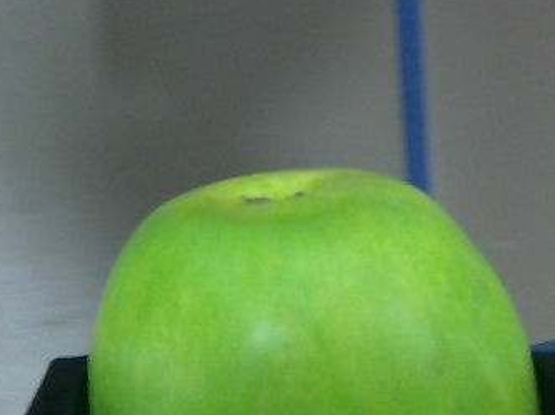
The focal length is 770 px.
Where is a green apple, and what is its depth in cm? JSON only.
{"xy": [305, 337], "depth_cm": 13.7}
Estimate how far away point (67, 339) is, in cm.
30.3
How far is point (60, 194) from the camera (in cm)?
29.0
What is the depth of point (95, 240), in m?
0.296
